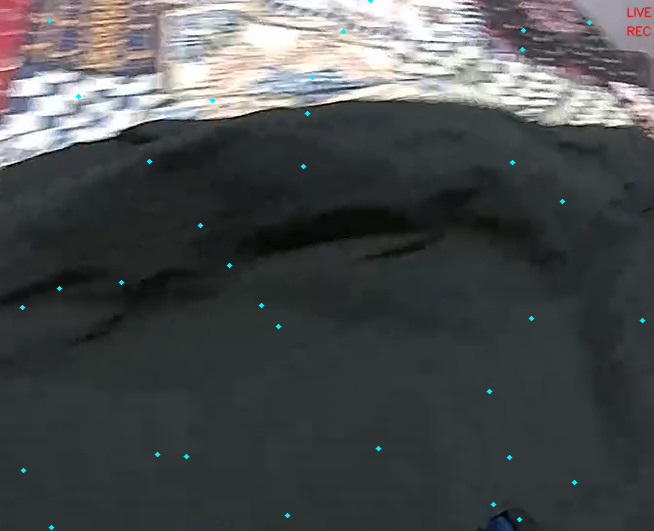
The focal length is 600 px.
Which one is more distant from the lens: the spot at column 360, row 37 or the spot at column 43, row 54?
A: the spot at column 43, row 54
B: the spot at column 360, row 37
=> B
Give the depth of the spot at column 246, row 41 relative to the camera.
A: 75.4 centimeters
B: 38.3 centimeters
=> B
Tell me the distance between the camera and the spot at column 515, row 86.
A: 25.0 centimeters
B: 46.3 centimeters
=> B
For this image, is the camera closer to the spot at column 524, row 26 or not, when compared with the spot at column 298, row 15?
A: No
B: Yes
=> A
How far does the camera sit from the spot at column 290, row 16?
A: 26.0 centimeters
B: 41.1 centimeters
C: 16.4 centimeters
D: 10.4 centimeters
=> B
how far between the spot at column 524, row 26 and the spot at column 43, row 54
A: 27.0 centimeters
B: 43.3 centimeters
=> B
